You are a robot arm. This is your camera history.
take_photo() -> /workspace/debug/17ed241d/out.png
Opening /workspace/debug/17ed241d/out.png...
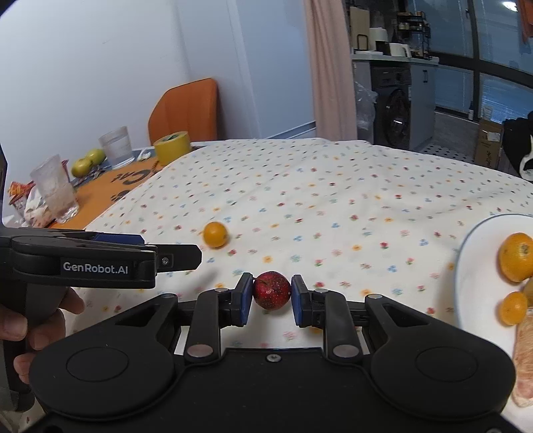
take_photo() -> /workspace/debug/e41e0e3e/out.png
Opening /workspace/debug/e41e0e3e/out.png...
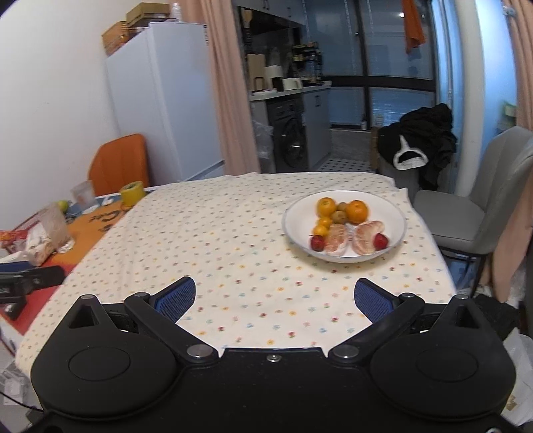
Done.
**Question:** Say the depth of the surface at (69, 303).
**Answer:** 13.1 inches

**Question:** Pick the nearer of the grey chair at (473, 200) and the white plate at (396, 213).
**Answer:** the white plate

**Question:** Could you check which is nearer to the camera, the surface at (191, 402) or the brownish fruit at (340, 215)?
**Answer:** the surface at (191, 402)

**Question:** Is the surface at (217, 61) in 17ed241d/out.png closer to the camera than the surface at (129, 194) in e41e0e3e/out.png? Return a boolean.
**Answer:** false

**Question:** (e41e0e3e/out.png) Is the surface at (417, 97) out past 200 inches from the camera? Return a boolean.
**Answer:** false

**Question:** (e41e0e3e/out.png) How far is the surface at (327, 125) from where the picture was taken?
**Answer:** 105.9 inches

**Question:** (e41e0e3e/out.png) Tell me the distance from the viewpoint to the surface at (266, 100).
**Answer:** 65.7 inches

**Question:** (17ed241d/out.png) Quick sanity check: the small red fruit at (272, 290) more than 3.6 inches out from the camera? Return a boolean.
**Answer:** true

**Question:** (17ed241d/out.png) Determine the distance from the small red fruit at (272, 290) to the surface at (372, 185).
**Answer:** 8.3 inches

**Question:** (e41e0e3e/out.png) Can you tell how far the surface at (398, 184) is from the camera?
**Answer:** 48.5 inches

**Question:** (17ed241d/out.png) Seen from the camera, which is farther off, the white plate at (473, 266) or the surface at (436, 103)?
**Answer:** the surface at (436, 103)

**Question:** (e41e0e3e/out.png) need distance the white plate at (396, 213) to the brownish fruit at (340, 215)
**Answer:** 4.0 inches

